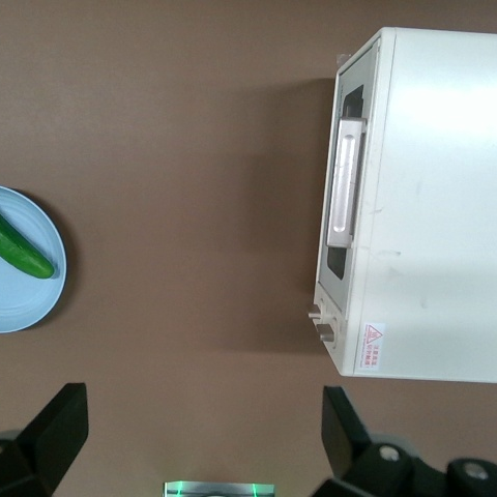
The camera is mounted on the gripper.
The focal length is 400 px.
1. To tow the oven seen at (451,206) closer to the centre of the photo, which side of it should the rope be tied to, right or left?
Left
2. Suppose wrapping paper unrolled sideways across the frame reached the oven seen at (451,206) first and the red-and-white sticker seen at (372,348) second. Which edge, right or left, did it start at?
Right
